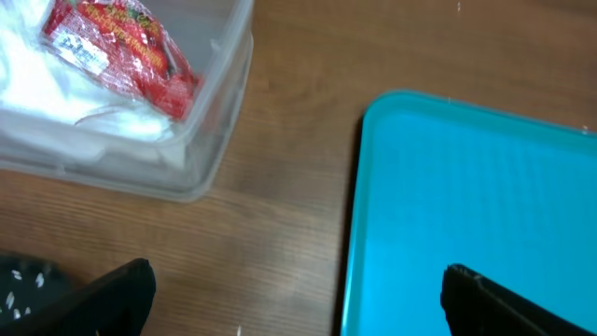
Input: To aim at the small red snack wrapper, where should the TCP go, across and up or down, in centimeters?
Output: left by 14.0, up by 6.3
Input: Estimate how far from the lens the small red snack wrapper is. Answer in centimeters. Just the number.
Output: 21.7
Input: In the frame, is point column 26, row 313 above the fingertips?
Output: no
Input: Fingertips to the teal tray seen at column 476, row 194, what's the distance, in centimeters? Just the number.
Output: 24.7
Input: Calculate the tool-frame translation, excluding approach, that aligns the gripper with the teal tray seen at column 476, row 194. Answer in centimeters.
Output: right by 16.4, down by 7.2
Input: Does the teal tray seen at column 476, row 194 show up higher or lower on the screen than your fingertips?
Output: higher
